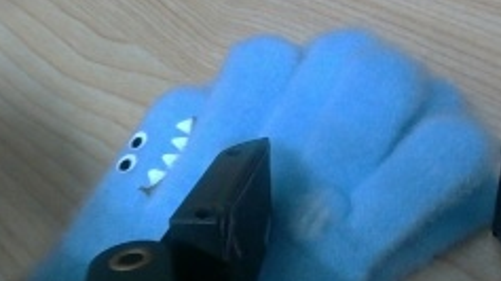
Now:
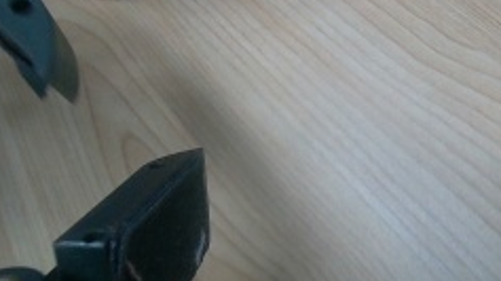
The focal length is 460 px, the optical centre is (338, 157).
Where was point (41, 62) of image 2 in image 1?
moved
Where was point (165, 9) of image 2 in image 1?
out of view
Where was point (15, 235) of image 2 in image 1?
out of view
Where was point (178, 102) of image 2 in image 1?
out of view
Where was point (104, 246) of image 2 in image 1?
on the gripper
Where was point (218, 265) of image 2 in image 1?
out of view
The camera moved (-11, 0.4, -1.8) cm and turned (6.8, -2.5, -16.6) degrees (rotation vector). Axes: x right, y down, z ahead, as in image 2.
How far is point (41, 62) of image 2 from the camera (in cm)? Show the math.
In image 1: it moved, so can't triangulate
Estimated depth ≈ 7.7 cm
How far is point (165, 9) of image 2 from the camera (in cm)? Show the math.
In image 1: out of view, so can't triangulate
Estimated depth ≈ 21.3 cm
